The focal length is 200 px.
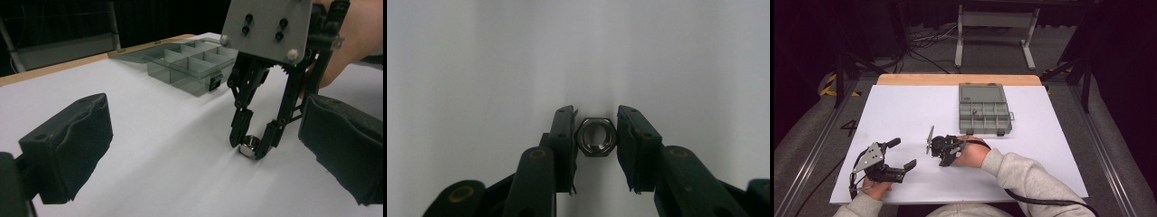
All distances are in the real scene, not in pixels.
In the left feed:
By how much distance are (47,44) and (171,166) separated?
1.204 metres

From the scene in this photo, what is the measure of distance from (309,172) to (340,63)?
4.23 inches

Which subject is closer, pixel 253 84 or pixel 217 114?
pixel 253 84

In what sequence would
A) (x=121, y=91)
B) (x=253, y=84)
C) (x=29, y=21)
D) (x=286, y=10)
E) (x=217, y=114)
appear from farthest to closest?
(x=29, y=21) > (x=121, y=91) > (x=217, y=114) > (x=253, y=84) > (x=286, y=10)

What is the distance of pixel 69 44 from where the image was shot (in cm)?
108.5

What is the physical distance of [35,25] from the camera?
0.988 meters

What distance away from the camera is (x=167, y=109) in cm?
28.5

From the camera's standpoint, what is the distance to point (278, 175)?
193 mm

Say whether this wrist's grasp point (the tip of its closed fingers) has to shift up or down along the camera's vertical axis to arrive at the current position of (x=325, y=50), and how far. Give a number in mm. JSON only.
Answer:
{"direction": "up", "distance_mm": 38}

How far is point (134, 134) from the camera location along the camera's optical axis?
23.5cm

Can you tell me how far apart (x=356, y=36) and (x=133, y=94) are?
28.3 centimetres

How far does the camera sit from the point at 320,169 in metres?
0.200

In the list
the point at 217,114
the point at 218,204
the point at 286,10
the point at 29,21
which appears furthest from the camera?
the point at 29,21

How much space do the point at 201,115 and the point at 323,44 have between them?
167 mm

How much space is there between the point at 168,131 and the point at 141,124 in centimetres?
3.8

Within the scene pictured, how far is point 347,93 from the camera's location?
35.6 cm

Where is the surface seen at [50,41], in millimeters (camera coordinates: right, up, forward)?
(-762, 359, 1047)

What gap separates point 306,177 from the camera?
19.1cm

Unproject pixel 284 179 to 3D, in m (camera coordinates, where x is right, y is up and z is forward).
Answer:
(0.090, -0.068, 0.188)

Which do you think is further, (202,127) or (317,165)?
(202,127)

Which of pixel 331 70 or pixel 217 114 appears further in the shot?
pixel 217 114

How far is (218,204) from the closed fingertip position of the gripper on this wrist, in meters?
0.103

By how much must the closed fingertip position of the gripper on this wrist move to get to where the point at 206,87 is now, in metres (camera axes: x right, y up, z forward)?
(0.019, 0.030, 0.212)

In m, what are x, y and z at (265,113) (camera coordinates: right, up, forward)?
(0.108, -0.007, 0.287)

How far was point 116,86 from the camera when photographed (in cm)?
33.7

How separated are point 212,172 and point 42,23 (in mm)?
1229

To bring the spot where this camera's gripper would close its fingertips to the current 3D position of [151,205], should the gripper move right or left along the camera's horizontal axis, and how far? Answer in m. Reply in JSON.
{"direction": "left", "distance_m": 0.038}
